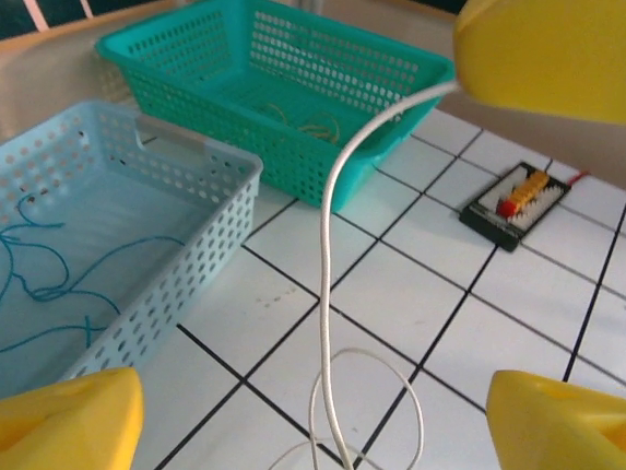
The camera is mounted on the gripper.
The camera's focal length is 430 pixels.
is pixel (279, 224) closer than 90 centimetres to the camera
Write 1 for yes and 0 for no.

1

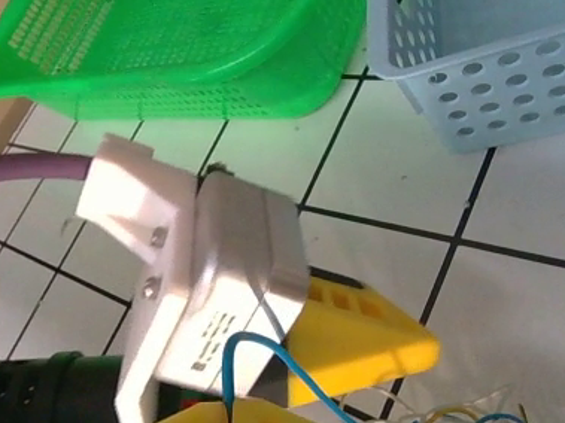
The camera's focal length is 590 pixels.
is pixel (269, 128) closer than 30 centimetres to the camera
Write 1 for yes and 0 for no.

0

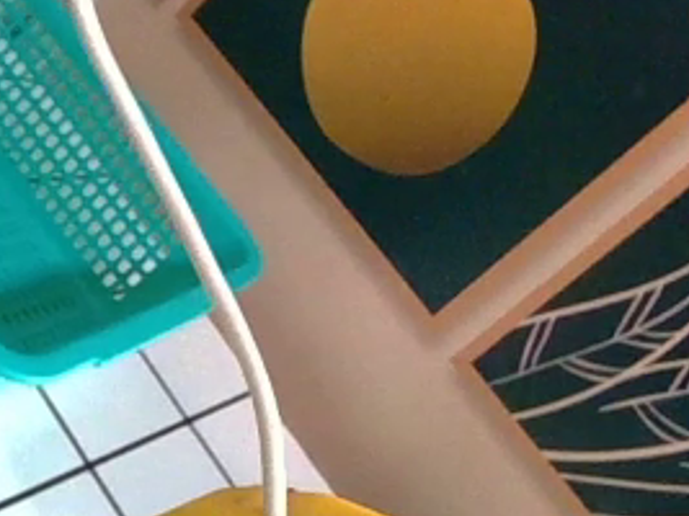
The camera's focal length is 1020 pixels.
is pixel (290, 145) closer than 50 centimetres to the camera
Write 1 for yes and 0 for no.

0

